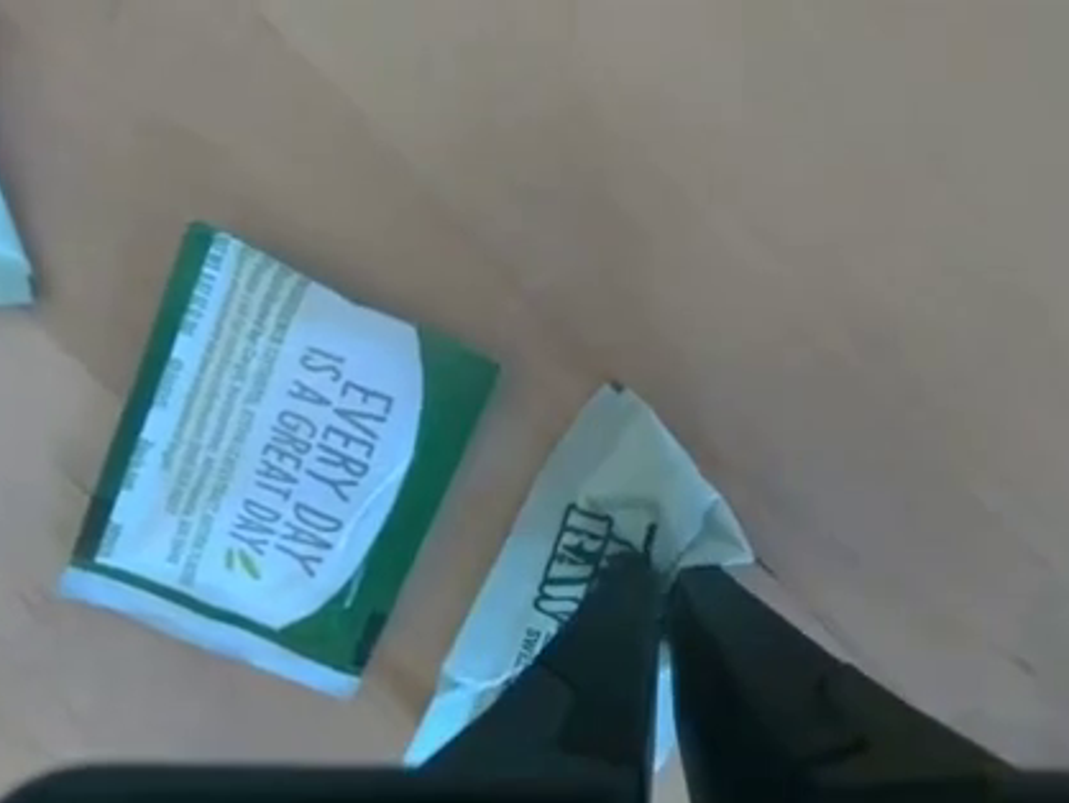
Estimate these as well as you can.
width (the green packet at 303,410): 0.041 m
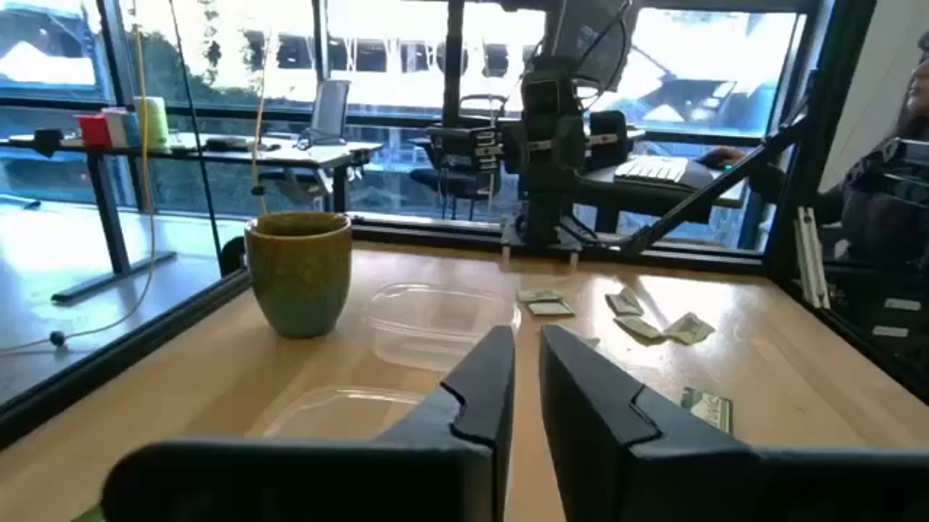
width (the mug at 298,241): 0.091 m
